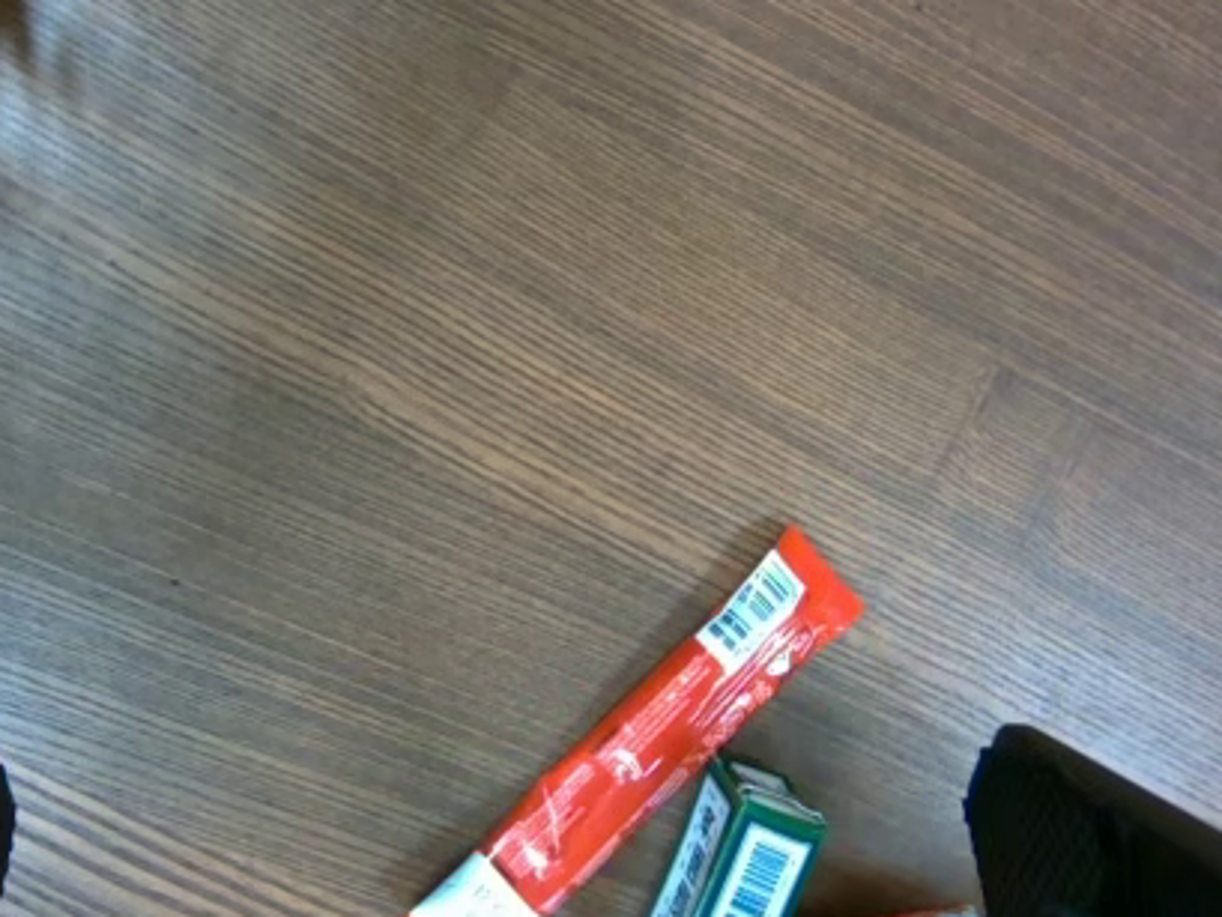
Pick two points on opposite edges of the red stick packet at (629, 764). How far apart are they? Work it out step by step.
Real size ≈ 2.7 cm
Opposite edges: (594, 729), (664, 798)
Apparent size = √((664 - 594)² + (798 - 729)²) = 98 px
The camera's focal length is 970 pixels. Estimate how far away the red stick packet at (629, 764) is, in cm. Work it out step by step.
Depth = focal length · real size / apparent size = 970 · 2.7 / 98 = 26.7 cm
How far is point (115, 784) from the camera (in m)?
0.253
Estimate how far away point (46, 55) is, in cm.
23.7
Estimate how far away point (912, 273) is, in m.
0.276
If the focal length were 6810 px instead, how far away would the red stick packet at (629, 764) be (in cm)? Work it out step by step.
Depth = focal length · real size / apparent size = 6810 · 2.7 / 98 = 187.6 cm
